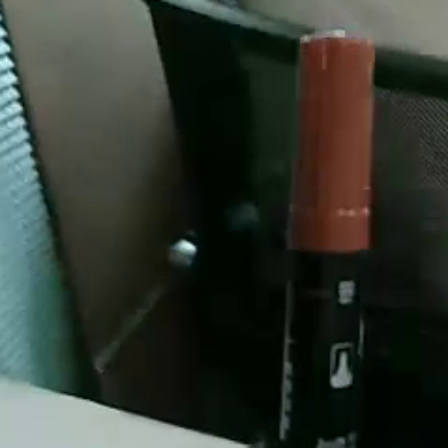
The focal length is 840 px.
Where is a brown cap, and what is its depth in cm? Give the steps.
Location: (332, 188)
Opposite edges: (328, 250), (337, 34)
Size in the image = √((337 − 328)² + (250 − 34)²) = 216 px
True size ≈ 3.1 cm
Depth = focal length × true size / size in the image = 840 × 3.1 / 216 = 12.1 cm
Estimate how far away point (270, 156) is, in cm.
77.6
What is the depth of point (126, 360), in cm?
125.6
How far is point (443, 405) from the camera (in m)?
0.84
